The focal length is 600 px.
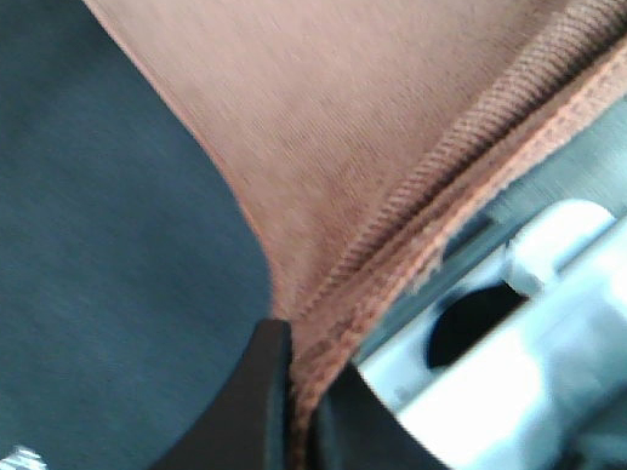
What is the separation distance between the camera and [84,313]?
0.331m

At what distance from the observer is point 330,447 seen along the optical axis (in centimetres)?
7.6

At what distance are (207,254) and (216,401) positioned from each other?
0.843 ft

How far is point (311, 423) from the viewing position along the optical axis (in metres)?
0.086

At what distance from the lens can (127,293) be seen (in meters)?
0.334

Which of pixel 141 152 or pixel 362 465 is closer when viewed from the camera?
pixel 362 465

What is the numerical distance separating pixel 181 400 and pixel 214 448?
0.279 m

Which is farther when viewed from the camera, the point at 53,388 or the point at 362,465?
the point at 53,388

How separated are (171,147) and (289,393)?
0.845 ft

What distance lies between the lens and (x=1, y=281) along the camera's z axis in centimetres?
32.6

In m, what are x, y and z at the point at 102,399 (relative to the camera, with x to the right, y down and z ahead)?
(-0.117, 0.091, 0.333)

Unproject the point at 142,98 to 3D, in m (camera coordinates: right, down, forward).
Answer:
(-0.097, -0.077, 0.334)

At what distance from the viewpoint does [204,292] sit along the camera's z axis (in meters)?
0.340

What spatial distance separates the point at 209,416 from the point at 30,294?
0.283 m

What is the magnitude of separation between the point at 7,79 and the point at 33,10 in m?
0.041

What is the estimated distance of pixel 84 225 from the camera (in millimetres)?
331

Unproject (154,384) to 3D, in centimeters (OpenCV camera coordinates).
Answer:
(-8.9, 8.4, 33.7)

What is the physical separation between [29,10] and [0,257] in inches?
5.45

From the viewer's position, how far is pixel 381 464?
72mm

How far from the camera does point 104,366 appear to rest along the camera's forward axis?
0.333m

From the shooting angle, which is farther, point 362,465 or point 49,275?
point 49,275
